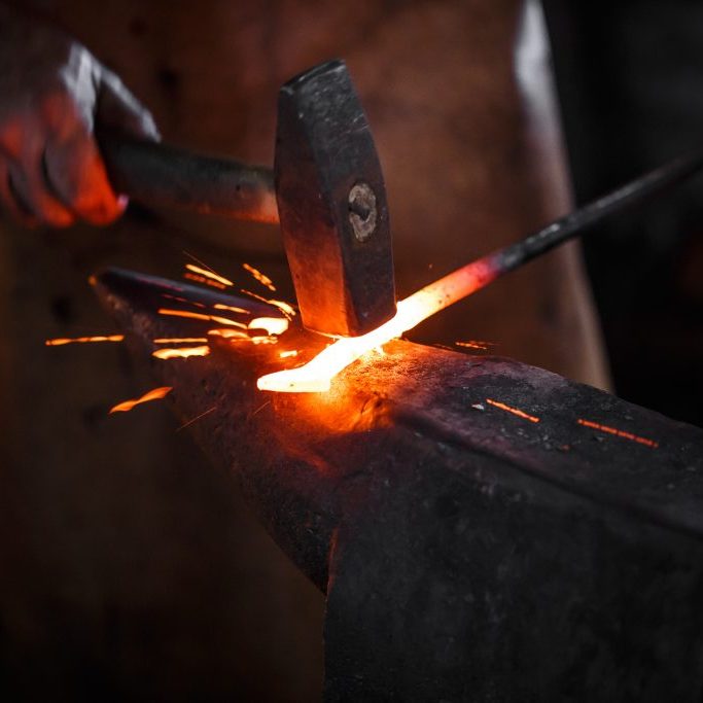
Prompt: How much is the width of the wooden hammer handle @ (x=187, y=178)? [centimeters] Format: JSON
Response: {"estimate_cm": 2.7}

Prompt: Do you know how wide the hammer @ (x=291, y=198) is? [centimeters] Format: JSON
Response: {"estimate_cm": 13.6}

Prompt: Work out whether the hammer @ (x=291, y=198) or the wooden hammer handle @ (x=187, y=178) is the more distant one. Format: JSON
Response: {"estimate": "wooden hammer handle"}

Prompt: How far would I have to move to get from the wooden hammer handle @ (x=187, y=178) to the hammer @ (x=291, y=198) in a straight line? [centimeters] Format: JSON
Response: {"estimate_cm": 9.9}

